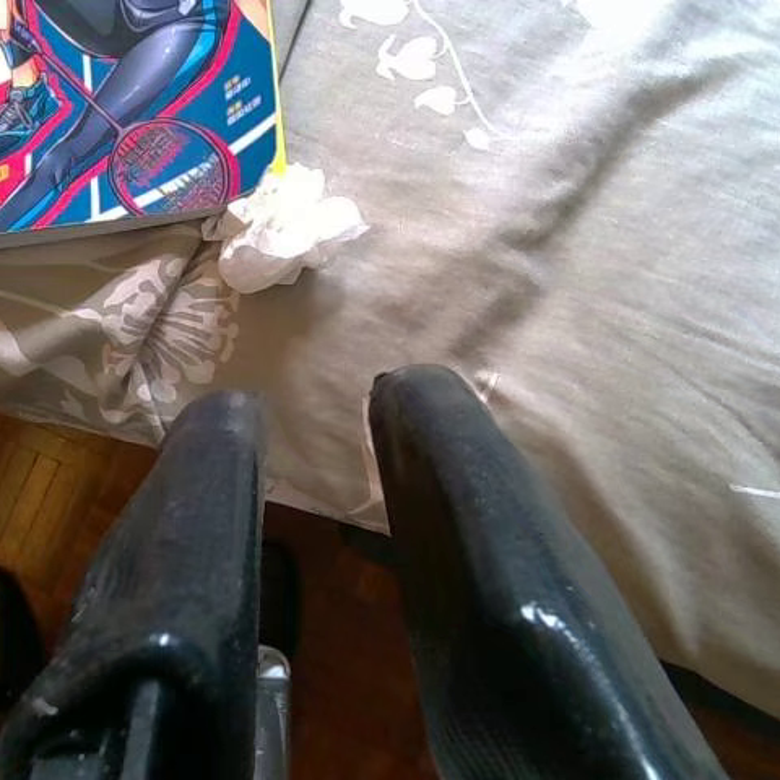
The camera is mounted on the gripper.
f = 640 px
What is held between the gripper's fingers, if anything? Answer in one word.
Nothing

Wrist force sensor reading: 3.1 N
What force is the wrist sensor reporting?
The wrist force sensor reads 3.1 N.

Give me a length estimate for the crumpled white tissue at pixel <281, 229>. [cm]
about 4.4 cm

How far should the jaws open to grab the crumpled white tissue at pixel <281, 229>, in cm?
about 2.9 cm

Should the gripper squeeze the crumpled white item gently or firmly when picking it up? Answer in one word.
Gently

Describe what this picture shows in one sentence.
Two black gripper fingers point toward a bed-like surface covered in grey patterned fabric, with a crumpled white tissue beside a colourful illustrated book or box showing a badminton racket.

